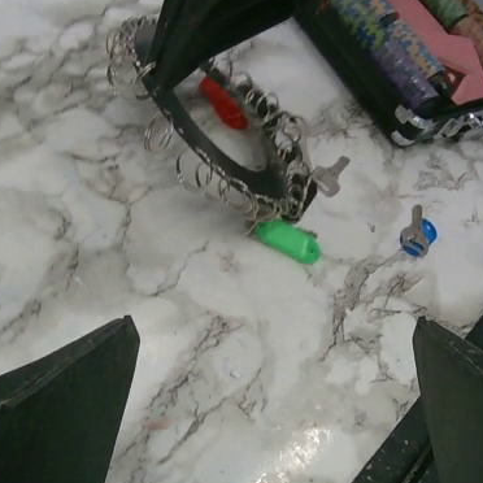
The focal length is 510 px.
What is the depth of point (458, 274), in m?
0.414
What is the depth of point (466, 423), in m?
0.107
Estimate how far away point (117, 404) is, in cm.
13.4
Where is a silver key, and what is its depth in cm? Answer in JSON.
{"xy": [325, 175], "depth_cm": 38.8}
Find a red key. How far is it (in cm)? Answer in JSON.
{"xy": [227, 108], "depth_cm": 36.8}
